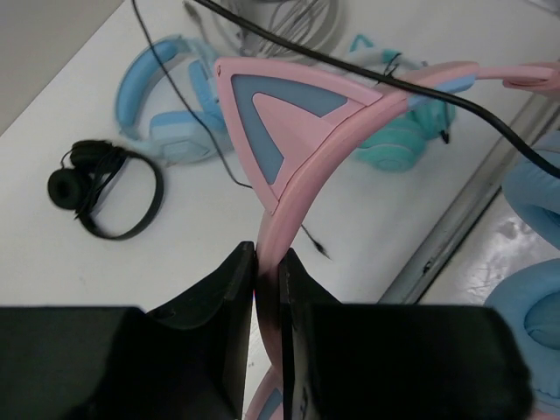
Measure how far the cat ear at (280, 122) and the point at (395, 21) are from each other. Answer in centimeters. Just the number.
57.0
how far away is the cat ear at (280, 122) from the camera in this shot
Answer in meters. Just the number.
0.113
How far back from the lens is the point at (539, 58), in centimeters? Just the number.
52.0
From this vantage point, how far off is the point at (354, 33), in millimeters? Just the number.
570
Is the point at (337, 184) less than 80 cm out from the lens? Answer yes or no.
yes
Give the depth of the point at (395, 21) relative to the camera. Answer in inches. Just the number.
22.3
